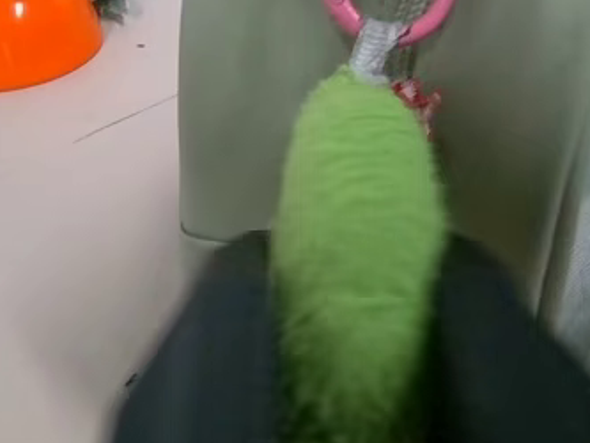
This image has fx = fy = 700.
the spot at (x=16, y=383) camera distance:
0.212 metres
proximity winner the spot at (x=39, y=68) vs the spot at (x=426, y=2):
the spot at (x=426, y=2)
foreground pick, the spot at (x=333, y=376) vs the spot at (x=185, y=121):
the spot at (x=333, y=376)
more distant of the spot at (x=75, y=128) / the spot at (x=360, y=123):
the spot at (x=75, y=128)
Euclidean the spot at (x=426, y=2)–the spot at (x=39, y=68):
0.301 metres
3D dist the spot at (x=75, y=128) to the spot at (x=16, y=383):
0.154 metres
